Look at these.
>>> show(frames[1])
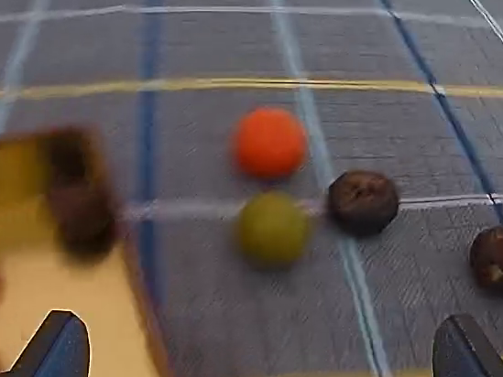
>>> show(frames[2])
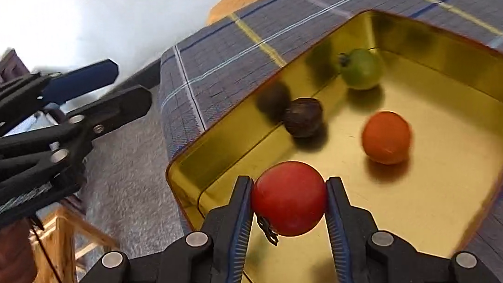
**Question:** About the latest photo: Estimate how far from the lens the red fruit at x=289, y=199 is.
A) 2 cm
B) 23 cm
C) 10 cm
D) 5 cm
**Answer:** C

